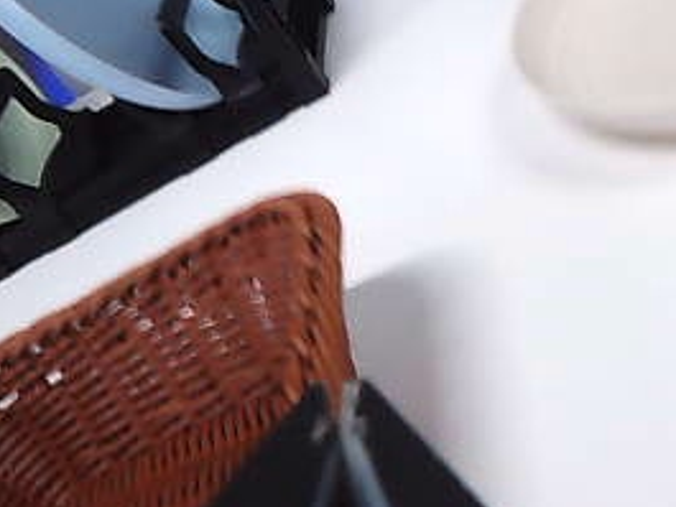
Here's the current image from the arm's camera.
i need the depth for the surface at (264, 95)
In millimetres, please. Number only.
=> 598
i need the depth for the surface at (360, 26)
In millimetres, please. Number only.
=> 639
i need the depth for the surface at (210, 304)
In millimetres, please. Number only.
=> 404
i need the depth for the surface at (577, 495)
In millimetres, please. Number only.
=> 307
